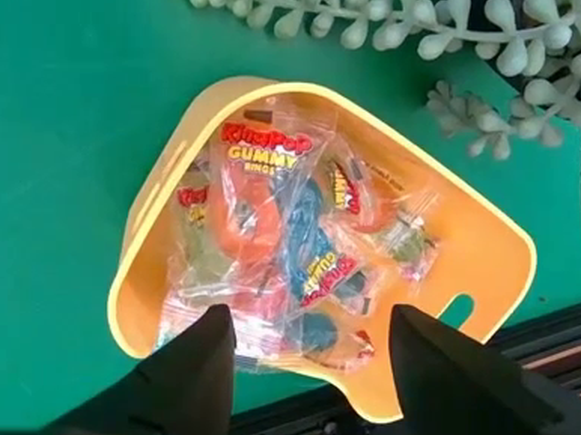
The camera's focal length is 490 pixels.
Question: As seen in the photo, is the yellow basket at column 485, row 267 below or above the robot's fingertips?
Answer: The yellow basket at column 485, row 267 appears above the robot's fingertips in the photo.

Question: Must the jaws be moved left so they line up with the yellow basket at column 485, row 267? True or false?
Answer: False.

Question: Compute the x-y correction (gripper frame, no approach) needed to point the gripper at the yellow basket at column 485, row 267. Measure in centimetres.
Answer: You'd move 8.1 centimeters to the right and 2.5 centimeters down.

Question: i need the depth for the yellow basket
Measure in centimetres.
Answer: Maybe 20.7 centimeters.

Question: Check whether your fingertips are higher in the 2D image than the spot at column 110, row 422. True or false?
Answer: True.

